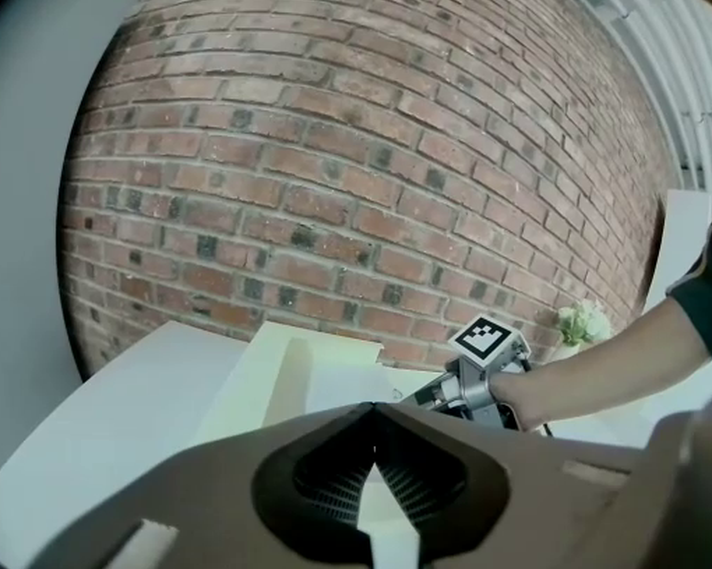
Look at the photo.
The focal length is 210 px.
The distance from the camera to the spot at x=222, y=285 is 0.376 metres.
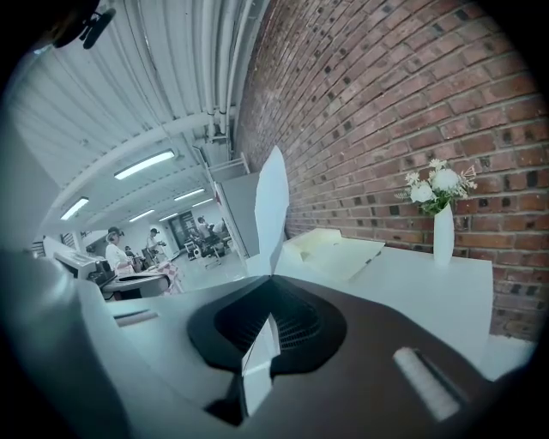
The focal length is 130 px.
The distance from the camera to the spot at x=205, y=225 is 3.940 metres.
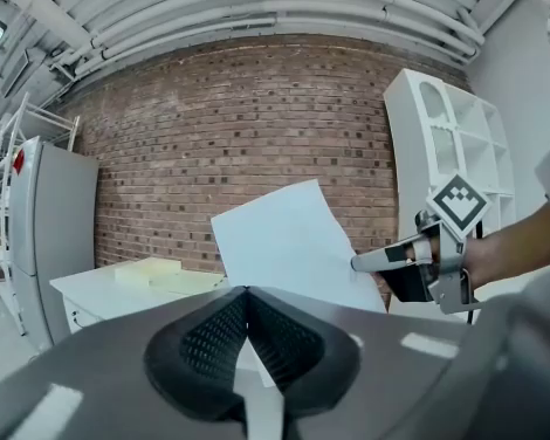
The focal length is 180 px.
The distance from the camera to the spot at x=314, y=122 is 1.017 metres.
